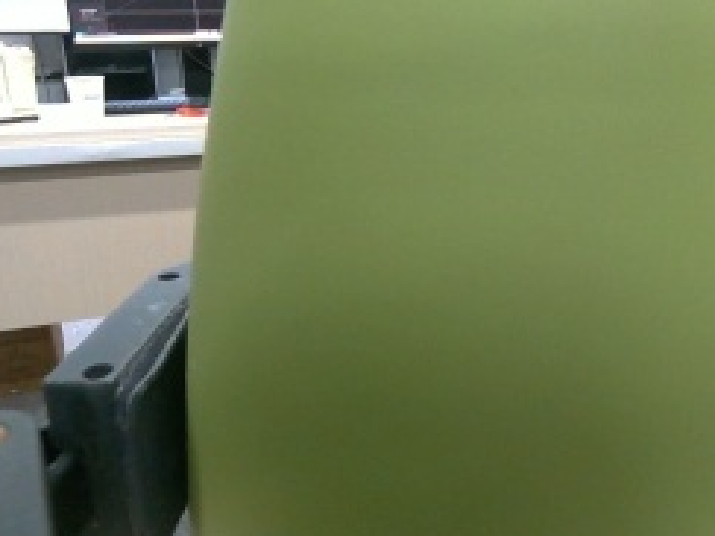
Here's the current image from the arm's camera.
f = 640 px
What's the depth of the spot at pixel (16, 89) in this frame? Roughly is fine. Answer in a sentence.
From where the picture was taken, the spot at pixel (16, 89) is about 5 feet away.

Along the viewing direction, how far away is the spot at pixel (174, 112)? Roughly is fine. Tell me briefly.
The depth of the spot at pixel (174, 112) is 5 feet.

Quick one: depth of the spot at pixel (39, 203)? Roughly is fine. Answer in a sentence.
The estimated depth of the spot at pixel (39, 203) from the camera is 4 feet.

So which is further, the spot at pixel (171, 174) or the spot at pixel (323, 417)? Answer in a sentence.
In this photo, of the spot at pixel (171, 174) and the spot at pixel (323, 417), the more distant one is the spot at pixel (171, 174).

How long would a straight line from the spot at pixel (531, 464) to the spot at pixel (16, 89) be? Roughly is fine. Answer in a sentence.
In the real scene, the spot at pixel (531, 464) and the spot at pixel (16, 89) are separated by 5 feet, point to point.

